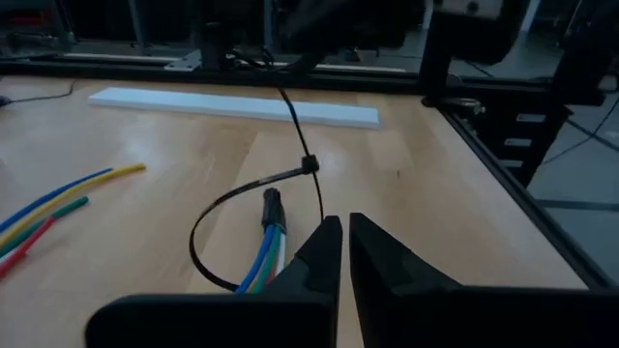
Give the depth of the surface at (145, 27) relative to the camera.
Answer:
~2511 mm.
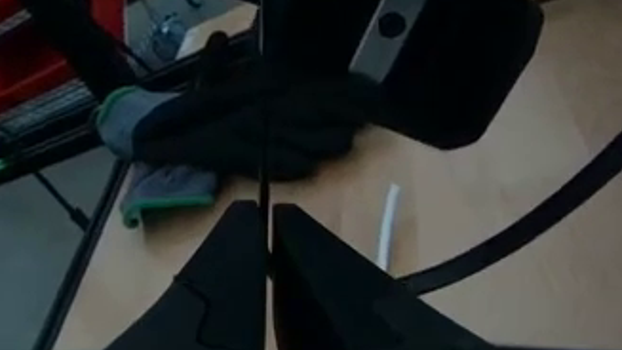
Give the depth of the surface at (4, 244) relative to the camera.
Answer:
~2145 mm.
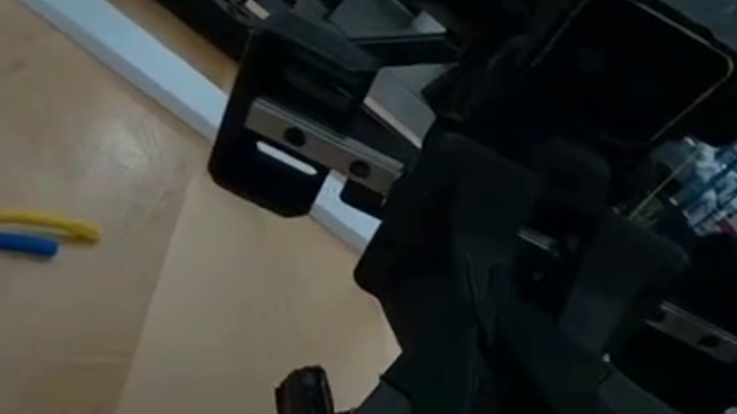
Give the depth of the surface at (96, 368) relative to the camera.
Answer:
~204 mm.
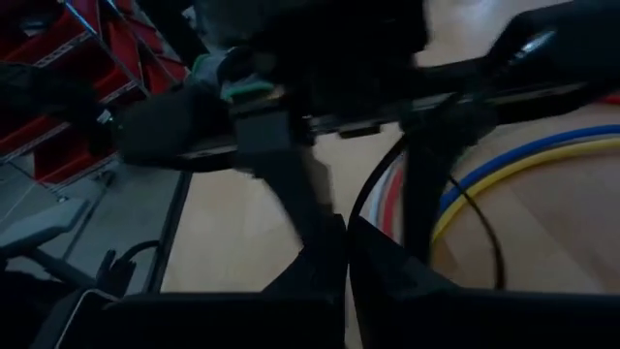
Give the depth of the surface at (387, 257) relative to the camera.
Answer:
~73 mm.
